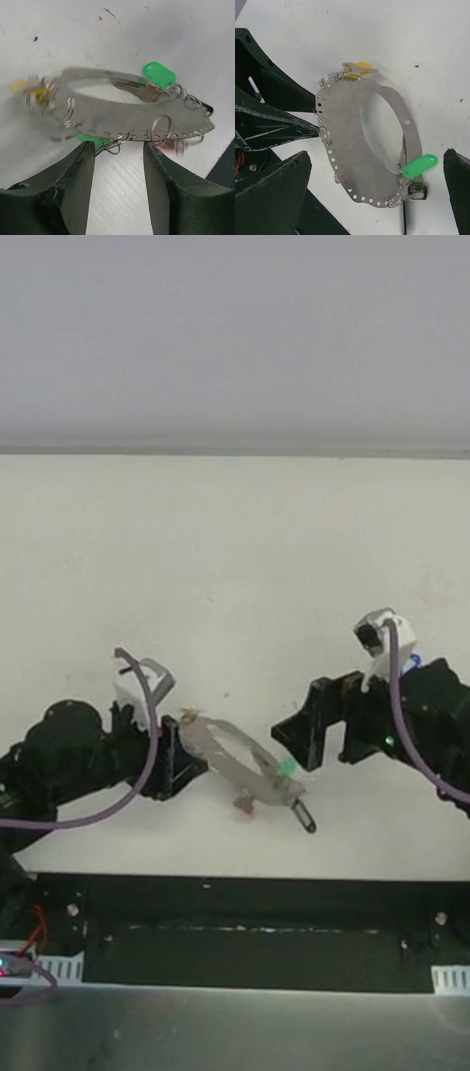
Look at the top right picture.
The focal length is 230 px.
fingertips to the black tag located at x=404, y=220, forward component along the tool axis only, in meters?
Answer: Around 0.008 meters
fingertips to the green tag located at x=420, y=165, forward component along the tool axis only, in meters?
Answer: Around 0.060 meters
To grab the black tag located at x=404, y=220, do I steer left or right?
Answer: Right
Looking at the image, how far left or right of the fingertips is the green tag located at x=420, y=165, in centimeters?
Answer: Right: 5.2 centimeters
